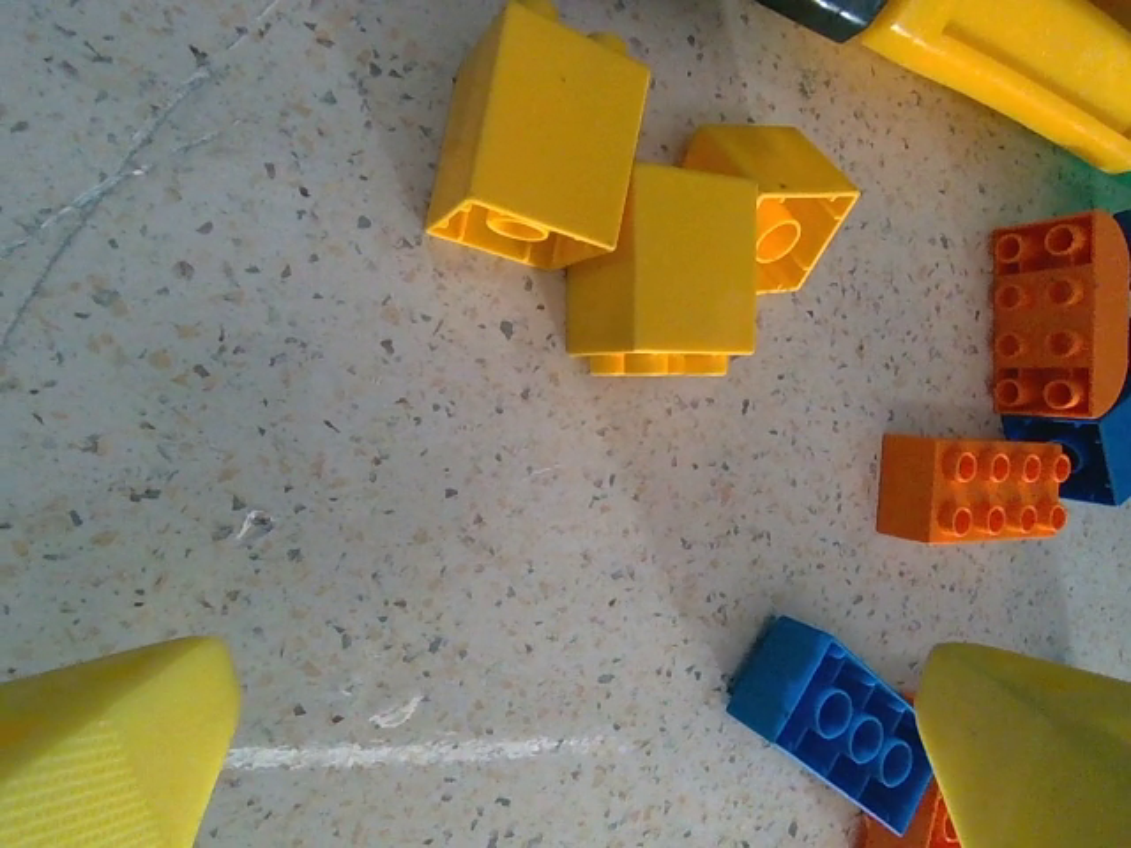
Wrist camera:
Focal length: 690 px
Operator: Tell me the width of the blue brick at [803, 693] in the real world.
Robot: Around 3.1 centimeters
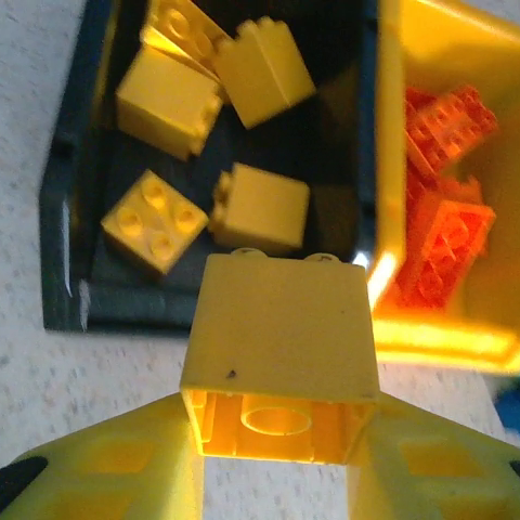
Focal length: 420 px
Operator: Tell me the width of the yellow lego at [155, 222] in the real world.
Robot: Around 3.3 centimeters
